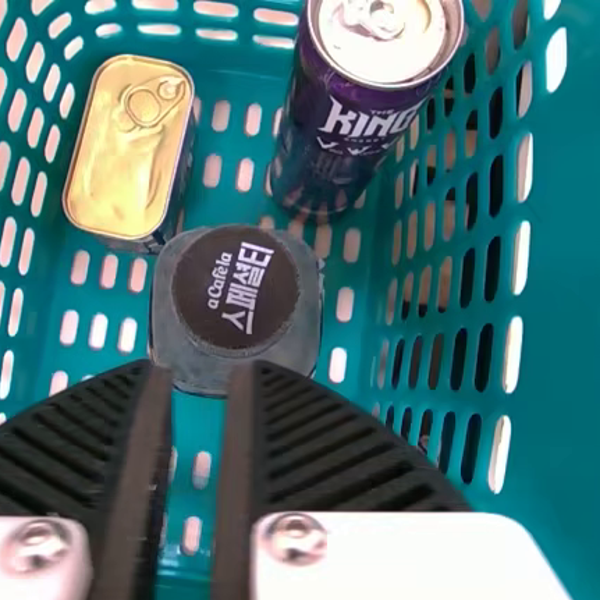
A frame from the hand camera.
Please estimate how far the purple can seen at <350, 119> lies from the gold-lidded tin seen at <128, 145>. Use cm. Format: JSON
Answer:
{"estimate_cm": 13.1}
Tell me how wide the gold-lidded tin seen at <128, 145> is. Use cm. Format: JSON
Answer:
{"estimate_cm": 5.5}
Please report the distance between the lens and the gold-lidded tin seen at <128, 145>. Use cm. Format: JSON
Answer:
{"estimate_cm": 28.5}
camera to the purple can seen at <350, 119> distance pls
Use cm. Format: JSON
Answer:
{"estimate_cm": 20.2}
